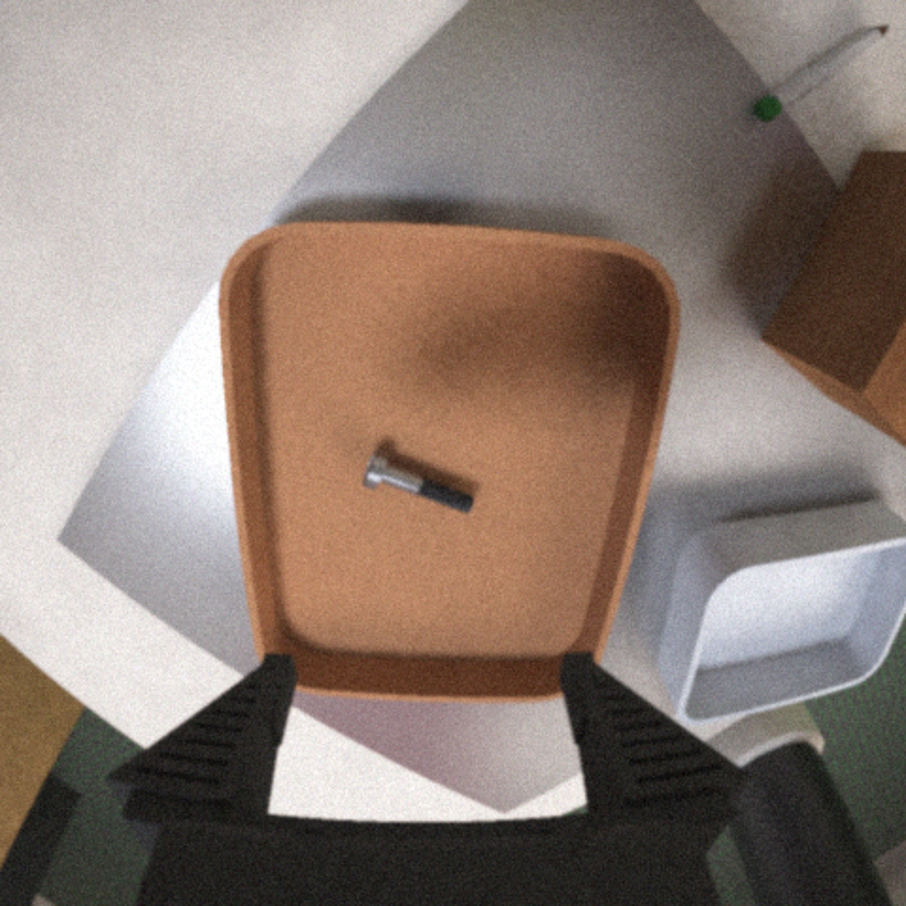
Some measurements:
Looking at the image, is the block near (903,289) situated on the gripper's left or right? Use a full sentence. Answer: The block near (903,289) is positioned to the gripper's right.
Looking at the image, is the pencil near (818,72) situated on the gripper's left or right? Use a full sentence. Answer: The pencil near (818,72) is positioned to the gripper's right.
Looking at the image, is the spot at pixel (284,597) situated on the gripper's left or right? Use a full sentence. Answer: The spot at pixel (284,597) is positioned to the gripper's left.
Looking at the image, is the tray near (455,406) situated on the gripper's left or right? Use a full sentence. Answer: The tray near (455,406) is positioned to the gripper's right.
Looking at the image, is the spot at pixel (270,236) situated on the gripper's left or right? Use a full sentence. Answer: The spot at pixel (270,236) is positioned to the gripper's left.
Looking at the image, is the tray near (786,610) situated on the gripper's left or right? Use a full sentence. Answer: The tray near (786,610) is positioned to the gripper's right.
